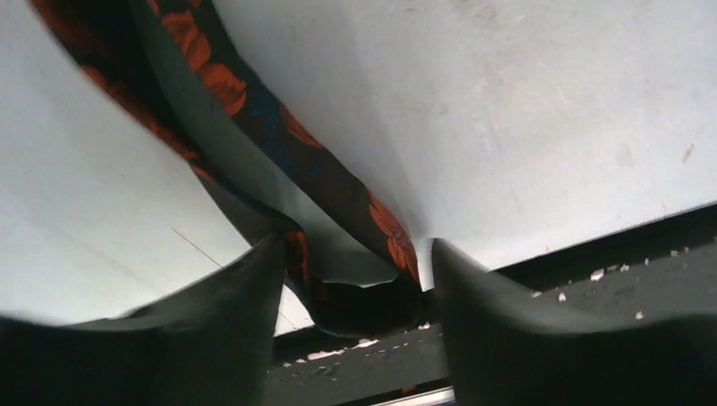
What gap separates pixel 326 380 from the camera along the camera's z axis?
0.196 m

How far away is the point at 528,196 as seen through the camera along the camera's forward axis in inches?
5.78

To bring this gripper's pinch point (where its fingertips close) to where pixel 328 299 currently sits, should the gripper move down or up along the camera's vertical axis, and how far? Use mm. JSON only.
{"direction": "down", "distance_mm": 25}

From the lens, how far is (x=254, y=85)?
0.427 ft

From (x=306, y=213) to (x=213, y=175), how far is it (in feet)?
0.133

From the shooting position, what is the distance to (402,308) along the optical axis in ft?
0.538

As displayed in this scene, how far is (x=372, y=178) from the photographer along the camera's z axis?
0.146m

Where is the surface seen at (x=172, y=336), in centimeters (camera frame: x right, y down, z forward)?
(-3.2, 2.3, 6.1)

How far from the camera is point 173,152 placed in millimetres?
145

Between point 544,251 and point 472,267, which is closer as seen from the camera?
point 472,267

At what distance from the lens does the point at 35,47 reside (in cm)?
13.0

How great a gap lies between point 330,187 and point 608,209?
0.114 metres

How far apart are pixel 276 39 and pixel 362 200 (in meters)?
0.066

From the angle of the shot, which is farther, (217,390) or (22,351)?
(217,390)

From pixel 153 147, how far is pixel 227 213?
3.9 cm

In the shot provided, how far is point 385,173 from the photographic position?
14.5 centimetres

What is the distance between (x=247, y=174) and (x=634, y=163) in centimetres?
15.2

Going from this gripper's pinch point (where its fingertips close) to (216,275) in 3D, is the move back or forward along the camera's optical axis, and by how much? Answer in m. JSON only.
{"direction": "back", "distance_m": 0.047}

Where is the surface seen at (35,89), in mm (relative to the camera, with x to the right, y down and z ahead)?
(-123, -43, 136)

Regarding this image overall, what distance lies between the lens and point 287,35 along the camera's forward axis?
0.124m

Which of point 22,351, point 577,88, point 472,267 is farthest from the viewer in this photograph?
point 577,88

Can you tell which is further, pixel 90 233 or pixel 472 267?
pixel 90 233

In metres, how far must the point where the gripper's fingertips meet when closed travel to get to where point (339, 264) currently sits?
0.019

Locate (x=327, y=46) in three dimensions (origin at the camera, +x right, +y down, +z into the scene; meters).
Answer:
(-0.012, -0.054, 0.126)

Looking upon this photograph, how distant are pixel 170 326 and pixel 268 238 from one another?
8.0 cm

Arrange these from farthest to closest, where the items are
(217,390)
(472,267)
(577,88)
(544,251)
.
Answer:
(544,251) > (577,88) > (472,267) > (217,390)

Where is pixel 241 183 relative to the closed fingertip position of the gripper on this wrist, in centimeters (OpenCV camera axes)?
(-4.7, -2.6, 0.0)
